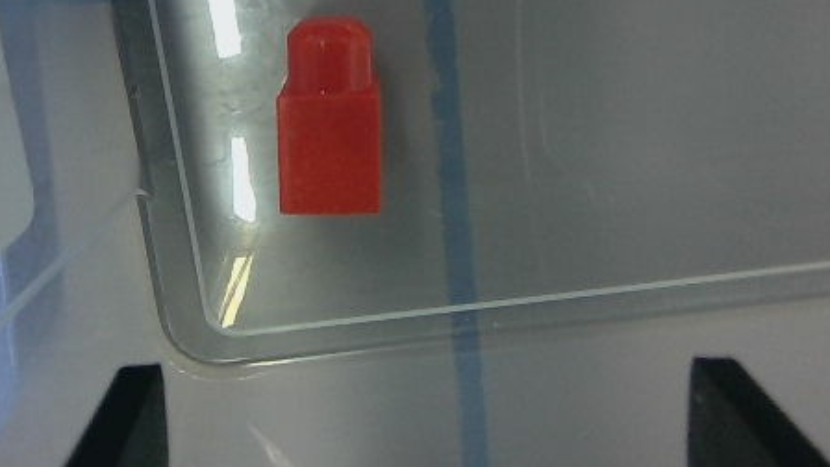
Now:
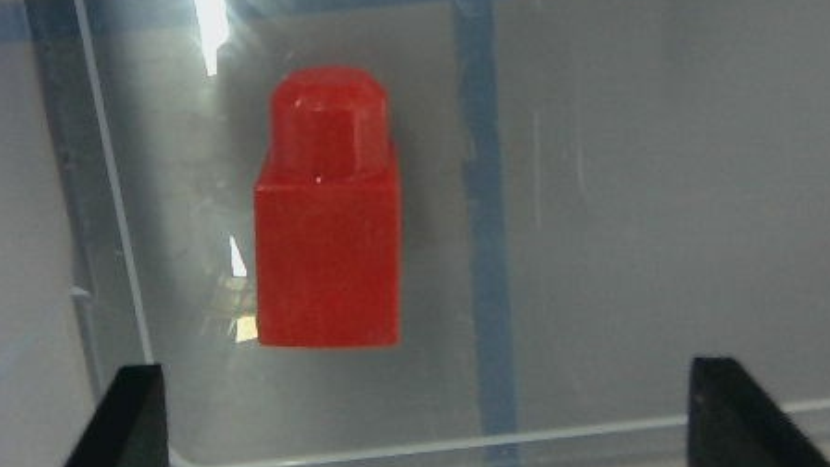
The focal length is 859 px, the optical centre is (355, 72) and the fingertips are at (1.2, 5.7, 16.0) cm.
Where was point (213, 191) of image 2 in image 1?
[244, 113]
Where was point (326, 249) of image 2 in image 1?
[329, 143]
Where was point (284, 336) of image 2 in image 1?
[298, 206]
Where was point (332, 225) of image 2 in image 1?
[333, 125]
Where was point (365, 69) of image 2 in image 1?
[356, 18]
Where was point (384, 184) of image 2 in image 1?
[370, 95]
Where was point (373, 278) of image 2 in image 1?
[362, 163]
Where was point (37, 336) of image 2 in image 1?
[108, 227]
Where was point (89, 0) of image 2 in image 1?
out of view
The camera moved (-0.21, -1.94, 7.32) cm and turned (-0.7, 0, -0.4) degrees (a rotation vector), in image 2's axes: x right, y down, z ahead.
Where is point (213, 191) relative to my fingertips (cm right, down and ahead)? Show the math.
Same point in image 1: (244, 113)
Lens distortion: small
With the camera's turn undone = (244, 113) rotated by (0.7, 0, 0.4) degrees = (244, 102)
Disparity in y = 102 - 191 = -89 px
Pixels from centre = 102 - 72 = 30 px
Depth = (focal length · move down - pixels from centre · move ahead) / disparity = (859 · (-1.94) - 30 · 7.32) / (-89) = (-1666.46 - 219.6) / (-89) = -1886.06 / (-89) = 21.2 cm
Right of the camera = (x - centre x) · depth / focal length = (213 - 355) · 21.2 / 859 = -3.5 cm
Down from the camera = (y - centre y) · depth / focal length = (191 - 72) · 21.2 / 859 = 2.9 cm
Offset = (right, down, depth) - fingertips = (-3.5, 2.9, 21.2) - (1.2, 5.7, 16.0) = (-4.7, -2.8, 5.2) cm
Between the fingers? no
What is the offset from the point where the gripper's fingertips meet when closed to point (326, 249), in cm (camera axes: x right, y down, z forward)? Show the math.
Same point in image 1: (329, 143)
Lens distortion: small
With the camera's turn undone = (329, 143) rotated by (0.7, 0, 0.4) degrees = (329, 132)
Disparity in y = 132 - 249 = -117 px
Pixels from centre = 132 - 72 = 60 px
Depth = (focal length · move down - pixels from centre · move ahead) / disparity = (859 · (-1.94) - 60 · 7.32) / (-117) = (-1666.46 - 439.2) / (-117) = -2105.66 / (-117) = 18.0 cm
Right of the camera = (x - centre x) · depth / focal length = (326 - 355) · 18.0 / 859 = -0.6 cm
Down from the camera = (y - centre y) · depth / focal length = (249 - 72) · 18.0 / 859 = 3.7 cm
Offset = (right, down, depth) - fingertips = (-0.6, 3.7, 18.0) - (1.2, 5.7, 16.0) = (-1.8, -2.0, 2.0) cm
Between the fingers? no
